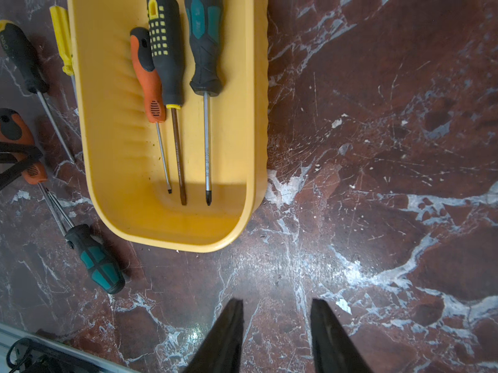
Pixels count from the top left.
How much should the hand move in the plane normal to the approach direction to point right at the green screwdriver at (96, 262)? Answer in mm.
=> Left: 227 millimeters; down: 109 millimeters
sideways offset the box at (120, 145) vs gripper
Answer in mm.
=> Left: 157 millimeters
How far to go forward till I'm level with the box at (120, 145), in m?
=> Approx. 0.141 meters
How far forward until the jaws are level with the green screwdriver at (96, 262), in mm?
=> Approx. 133 millimeters
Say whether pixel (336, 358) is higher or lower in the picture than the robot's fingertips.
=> Lower
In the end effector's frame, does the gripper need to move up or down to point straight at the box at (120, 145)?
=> Up
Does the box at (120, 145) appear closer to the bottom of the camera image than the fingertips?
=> No
